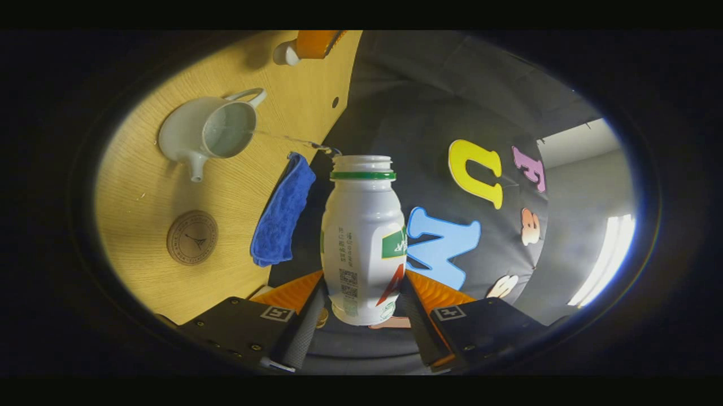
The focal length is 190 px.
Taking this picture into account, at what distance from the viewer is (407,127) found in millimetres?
520

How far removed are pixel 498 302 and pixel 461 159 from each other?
0.608m

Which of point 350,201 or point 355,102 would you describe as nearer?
point 350,201

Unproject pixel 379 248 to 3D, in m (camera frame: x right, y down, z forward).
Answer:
(0.013, 0.017, 0.100)

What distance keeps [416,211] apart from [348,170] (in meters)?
0.468

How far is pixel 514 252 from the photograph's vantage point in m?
0.544

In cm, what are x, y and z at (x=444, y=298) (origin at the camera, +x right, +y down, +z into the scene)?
(5.2, 5.2, 9.2)

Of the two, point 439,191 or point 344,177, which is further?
point 439,191

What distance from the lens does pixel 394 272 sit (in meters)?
0.111

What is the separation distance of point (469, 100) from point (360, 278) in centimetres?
87.1

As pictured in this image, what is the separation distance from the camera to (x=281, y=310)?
74mm

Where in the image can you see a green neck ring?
[363,176]

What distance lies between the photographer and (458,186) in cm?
53.6

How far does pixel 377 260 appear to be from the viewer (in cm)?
10.2

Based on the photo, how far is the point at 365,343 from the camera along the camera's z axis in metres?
0.433

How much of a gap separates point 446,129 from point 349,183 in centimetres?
62.6

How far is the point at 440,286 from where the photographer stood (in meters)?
0.107
